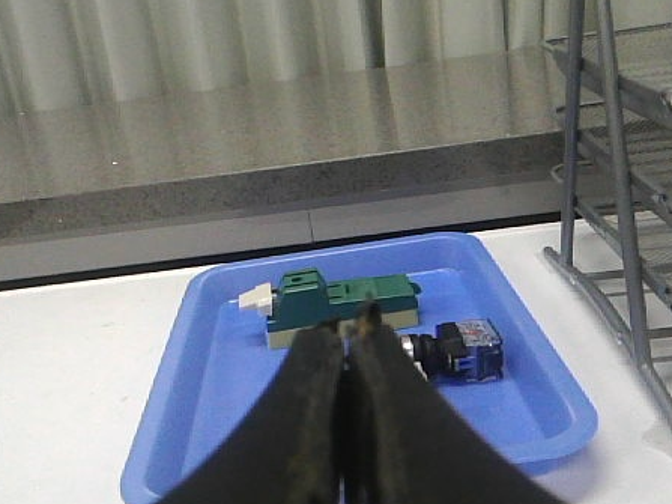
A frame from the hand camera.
| farther target (the point at (299, 384), the button seen at (465, 348)) | the button seen at (465, 348) |
| farther target (the blue tray seen at (199, 420), the point at (286, 238)) | the point at (286, 238) |
| farther target (the point at (367, 276), the point at (105, 479)) | the point at (367, 276) |
| farther target (the point at (532, 151), the point at (331, 297)) | the point at (532, 151) |
